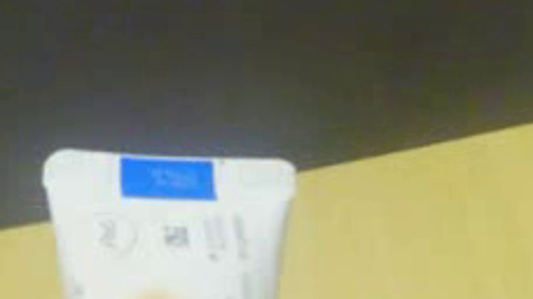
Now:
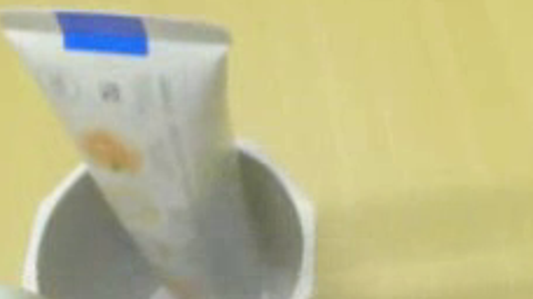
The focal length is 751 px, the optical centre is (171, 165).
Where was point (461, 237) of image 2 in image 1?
out of view
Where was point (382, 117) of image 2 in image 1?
out of view
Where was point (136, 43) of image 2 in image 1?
moved
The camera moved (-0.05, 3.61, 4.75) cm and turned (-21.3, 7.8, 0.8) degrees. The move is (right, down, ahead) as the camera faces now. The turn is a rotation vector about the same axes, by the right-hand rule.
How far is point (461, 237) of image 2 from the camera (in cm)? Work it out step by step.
Match in image 1: out of view, so can't triangulate
Depth by eye ≈ 28.2 cm
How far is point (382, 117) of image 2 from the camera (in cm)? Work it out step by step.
Match in image 1: out of view, so can't triangulate
Depth by eye ≈ 32.4 cm
